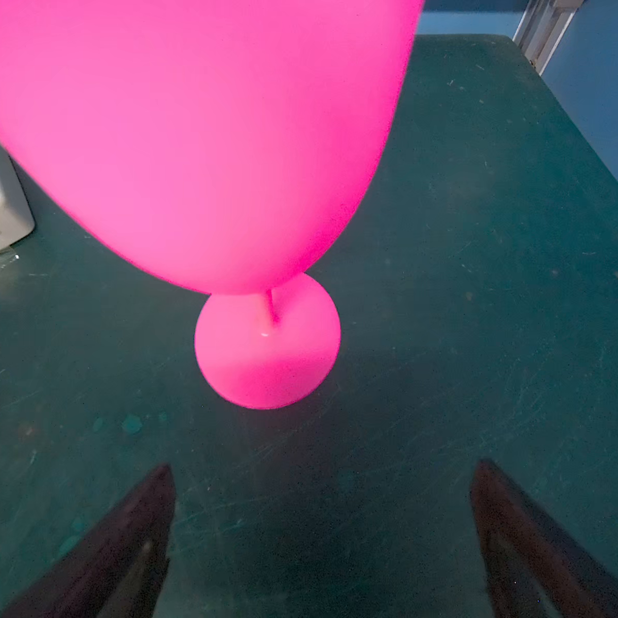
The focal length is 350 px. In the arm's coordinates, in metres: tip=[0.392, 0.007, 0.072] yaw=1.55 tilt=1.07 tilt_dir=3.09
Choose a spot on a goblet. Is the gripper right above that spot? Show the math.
Goblet: at (196, 121)
Spot straight below the gripper: (306, 514)
Gap right in the picture ≈ -0.023 m
Gap up in the picture ≈ 0.036 m
Picture right, in the arm's axes = (cos(yaw), sin(yaw)) = (cos(1.55), sin(1.55)) = (0.021, 1.000)
Picture up, in the arm's axes = (-sin(yaw), cos(yaw)) = (-1.000, 0.021)
Move = gap right × picture right + gap up × picture up = -0.023 × (0.021, 1.000) + 0.036 × (-1.000, 0.021) = (-0.036, -0.022) m
Target = tip + move = (0.392, 0.007) + (-0.036, -0.022) = (0.356, -0.015) m
Distance to move = √((-0.036)² + (-0.022)²) = 0.042 m
Lined up (within 0.02 m)? 0.042 ≥ 0.02, so no
